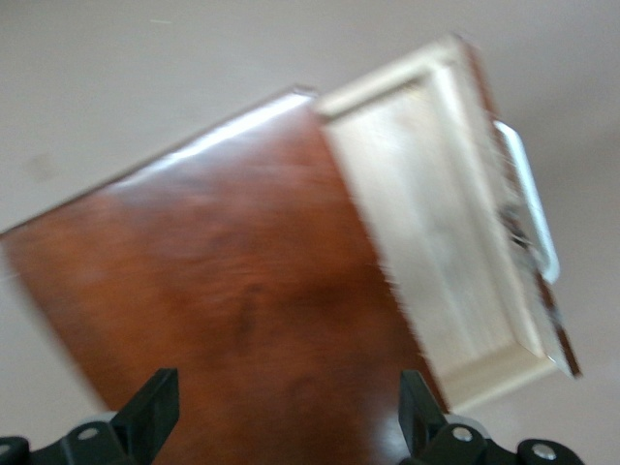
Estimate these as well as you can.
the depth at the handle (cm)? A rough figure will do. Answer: About 32 centimetres.
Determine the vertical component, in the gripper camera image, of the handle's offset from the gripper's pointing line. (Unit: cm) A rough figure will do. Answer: 3 centimetres up.
